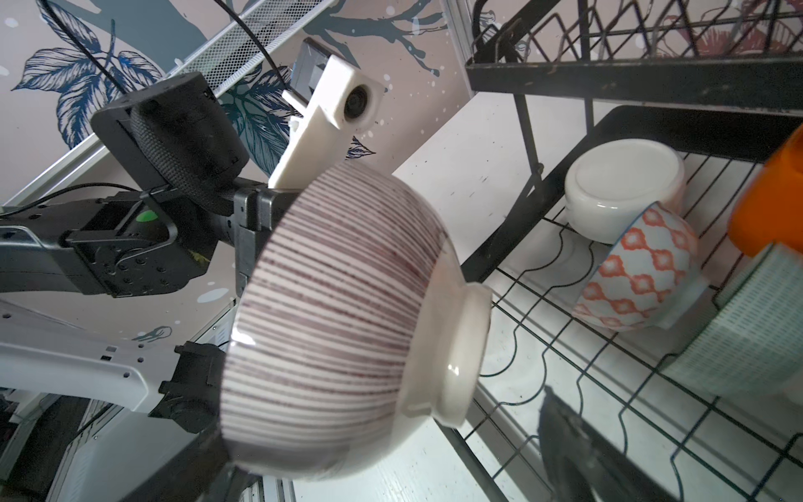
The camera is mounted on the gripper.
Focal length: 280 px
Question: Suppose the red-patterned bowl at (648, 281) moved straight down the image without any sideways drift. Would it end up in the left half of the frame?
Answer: no

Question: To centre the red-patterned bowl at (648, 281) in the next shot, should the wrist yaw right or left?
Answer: right

